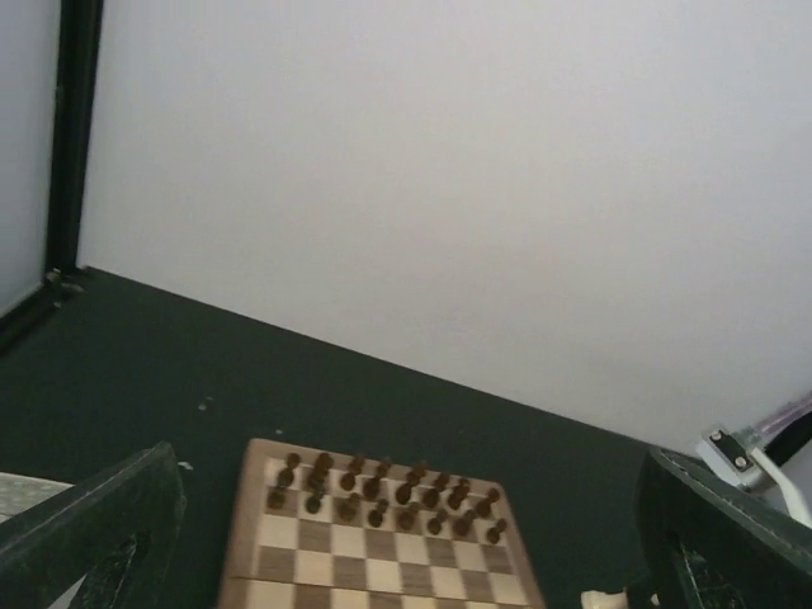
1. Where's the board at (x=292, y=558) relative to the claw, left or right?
Left.
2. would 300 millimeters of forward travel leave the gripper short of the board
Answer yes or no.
No.
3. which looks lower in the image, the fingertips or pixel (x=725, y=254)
The fingertips.
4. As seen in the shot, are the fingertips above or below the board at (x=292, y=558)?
Above.
